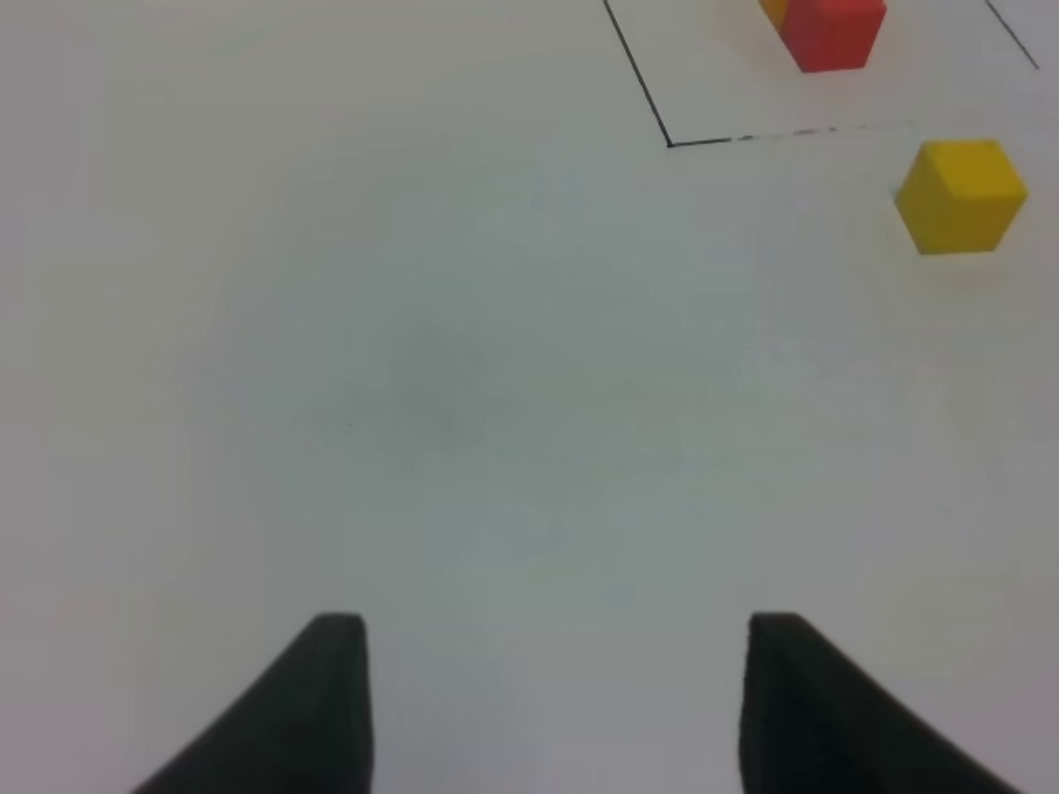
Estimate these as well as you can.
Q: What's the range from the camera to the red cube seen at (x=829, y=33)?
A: 57.8 cm.
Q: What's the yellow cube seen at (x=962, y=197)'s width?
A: 6.1 cm.
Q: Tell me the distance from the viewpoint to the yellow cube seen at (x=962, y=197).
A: 47.4 cm.
